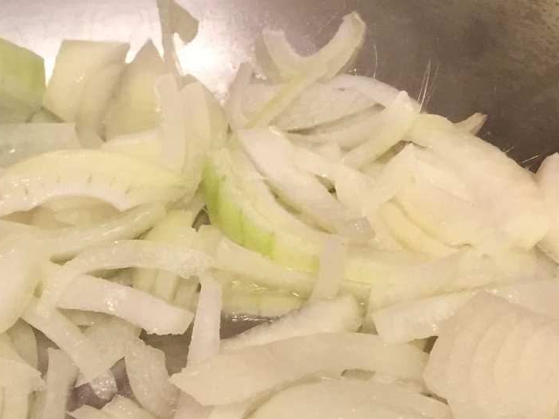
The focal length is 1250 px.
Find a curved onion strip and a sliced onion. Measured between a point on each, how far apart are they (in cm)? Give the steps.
Curved onion strip: at (26, 196), depth ≈ 28.4 cm
Sliced onion: at (294, 366), depth ≈ 26.4 cm
Gap across the image ≈ 7.0 cm
Depth gap = 28.4 - 26.4 = 2.0 cm
Total distance = sqrt(gap across the image^2 + depth gap^2) = sqrt(7.0^2 + 2.0^2) = 7.3 cm
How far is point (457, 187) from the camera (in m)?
0.294
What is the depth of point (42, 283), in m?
0.285
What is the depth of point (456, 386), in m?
0.264
